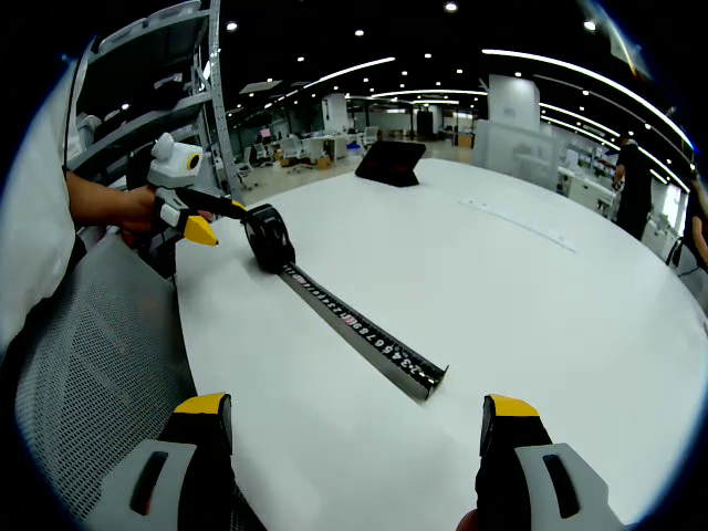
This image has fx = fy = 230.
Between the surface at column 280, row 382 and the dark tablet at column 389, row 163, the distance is 654 mm.
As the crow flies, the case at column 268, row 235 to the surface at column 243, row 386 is 191 mm.
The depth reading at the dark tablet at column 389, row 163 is 635 mm.
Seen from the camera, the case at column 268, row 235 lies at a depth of 287 mm.
